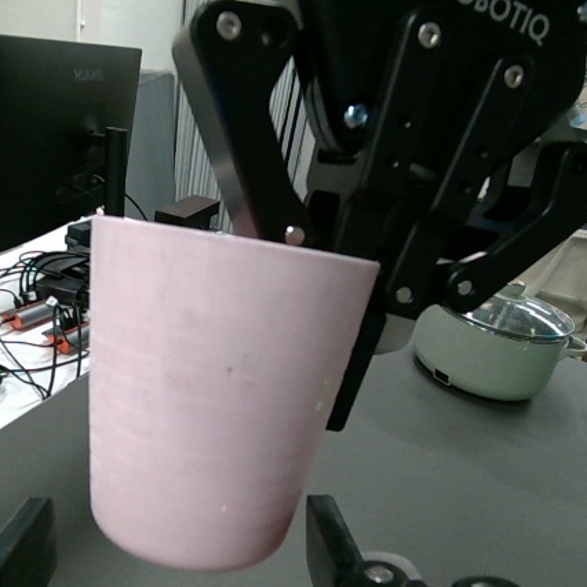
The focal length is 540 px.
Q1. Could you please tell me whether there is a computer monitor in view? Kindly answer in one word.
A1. Yes

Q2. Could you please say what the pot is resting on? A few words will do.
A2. On the grey table

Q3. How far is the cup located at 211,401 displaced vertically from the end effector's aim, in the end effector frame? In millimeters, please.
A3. 52 mm up

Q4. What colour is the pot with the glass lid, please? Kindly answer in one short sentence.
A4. The pot is pale green.

